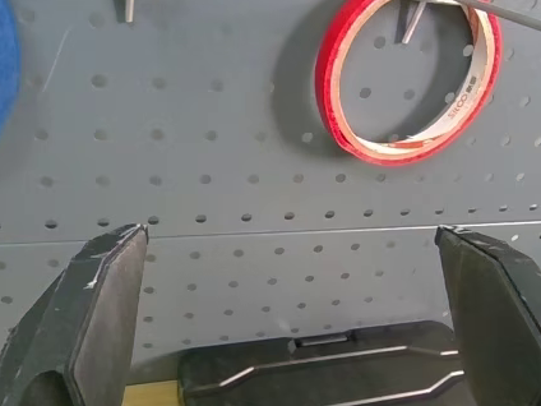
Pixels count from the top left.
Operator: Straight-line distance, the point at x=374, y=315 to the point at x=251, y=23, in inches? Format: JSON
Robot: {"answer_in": 8.8}
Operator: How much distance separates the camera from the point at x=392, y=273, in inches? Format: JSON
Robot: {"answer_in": 13.1}
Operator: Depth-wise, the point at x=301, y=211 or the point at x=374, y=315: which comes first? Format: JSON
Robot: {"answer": "point at x=301, y=211"}
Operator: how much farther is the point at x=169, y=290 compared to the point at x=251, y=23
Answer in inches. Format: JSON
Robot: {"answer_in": 2.8}
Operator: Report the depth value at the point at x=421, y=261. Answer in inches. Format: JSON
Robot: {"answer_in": 13.2}
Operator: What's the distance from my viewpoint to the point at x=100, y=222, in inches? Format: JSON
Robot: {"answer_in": 9.8}
